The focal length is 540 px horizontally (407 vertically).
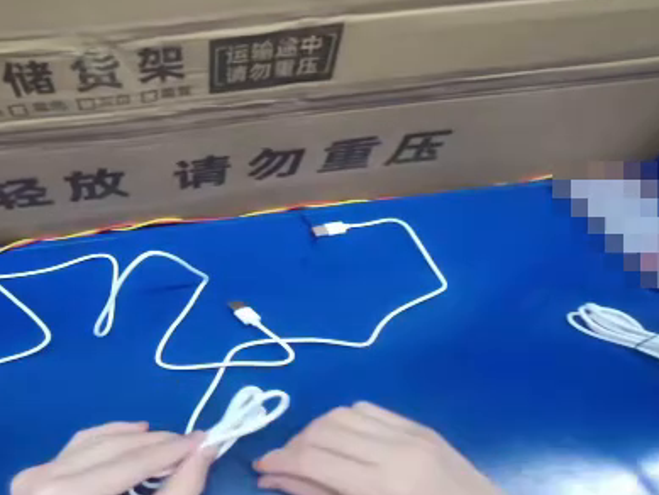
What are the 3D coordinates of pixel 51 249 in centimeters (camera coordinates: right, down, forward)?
(-24.1, 0.1, 42.5)

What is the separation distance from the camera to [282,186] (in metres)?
0.474

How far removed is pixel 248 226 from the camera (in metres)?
0.482

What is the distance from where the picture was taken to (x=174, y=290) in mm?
405

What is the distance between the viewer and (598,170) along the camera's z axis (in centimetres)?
60.3

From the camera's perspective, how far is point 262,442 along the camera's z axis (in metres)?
0.359

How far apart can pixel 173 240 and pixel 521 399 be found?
316mm

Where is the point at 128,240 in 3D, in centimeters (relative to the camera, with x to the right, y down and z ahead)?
(-17.8, -0.9, 44.8)

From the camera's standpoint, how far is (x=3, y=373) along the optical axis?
33.3 centimetres

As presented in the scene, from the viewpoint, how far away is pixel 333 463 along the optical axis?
274 millimetres

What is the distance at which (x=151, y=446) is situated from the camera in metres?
0.266

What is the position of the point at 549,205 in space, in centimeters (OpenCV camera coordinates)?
(19.5, -5.0, 57.5)

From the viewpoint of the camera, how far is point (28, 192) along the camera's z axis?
37.3 cm
